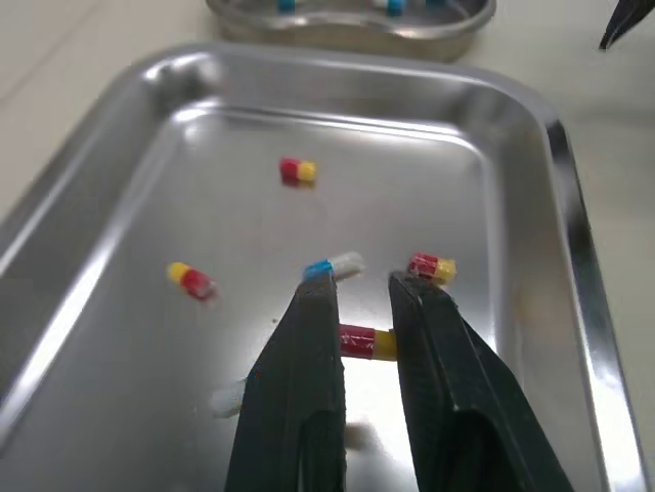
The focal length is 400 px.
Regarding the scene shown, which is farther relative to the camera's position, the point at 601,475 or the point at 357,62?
the point at 357,62

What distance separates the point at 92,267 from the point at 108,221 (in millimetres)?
21

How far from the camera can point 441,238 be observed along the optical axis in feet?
0.561

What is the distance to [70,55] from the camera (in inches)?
9.35

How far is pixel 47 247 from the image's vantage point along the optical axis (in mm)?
145

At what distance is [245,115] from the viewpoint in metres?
0.210

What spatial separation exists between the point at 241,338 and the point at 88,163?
0.096 m

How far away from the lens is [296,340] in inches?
2.77

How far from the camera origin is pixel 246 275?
6.32 inches

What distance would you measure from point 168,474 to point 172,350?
39 mm

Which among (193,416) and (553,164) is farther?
(553,164)

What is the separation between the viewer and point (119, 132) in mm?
177

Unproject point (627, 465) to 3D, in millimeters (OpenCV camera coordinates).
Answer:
(77, 56, 104)

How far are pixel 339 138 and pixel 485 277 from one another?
3.84 inches

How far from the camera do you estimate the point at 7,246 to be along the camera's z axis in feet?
0.449

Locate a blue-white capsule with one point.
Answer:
[334,270]

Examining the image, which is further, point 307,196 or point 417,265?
point 307,196

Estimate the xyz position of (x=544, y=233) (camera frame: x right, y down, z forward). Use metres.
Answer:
(0.081, -0.006, 0.151)

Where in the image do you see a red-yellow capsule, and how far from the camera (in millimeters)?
(366, 342), 110 millimeters
